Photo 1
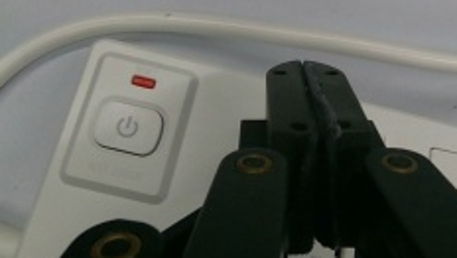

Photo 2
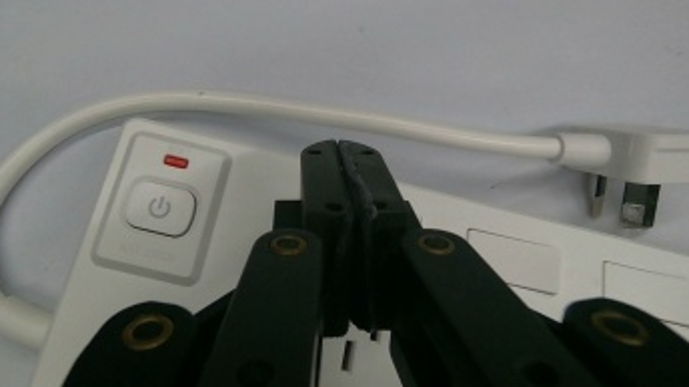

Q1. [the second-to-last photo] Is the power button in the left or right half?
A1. left

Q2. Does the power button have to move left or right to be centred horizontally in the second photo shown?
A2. right

